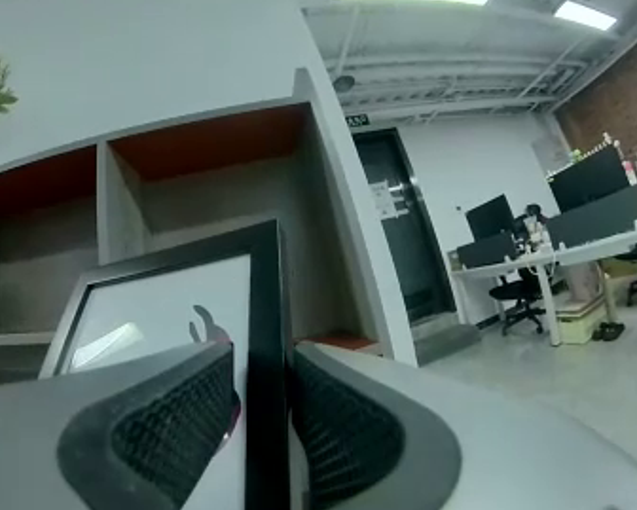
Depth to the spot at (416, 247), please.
Around 324 cm
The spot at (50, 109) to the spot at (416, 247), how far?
Around 332 cm
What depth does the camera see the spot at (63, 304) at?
Around 32 cm
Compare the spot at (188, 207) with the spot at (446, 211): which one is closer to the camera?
The spot at (188, 207)
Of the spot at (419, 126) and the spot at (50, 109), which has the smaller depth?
The spot at (50, 109)
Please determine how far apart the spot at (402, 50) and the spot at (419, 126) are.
Around 138 cm
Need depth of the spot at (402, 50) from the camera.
Around 227 cm
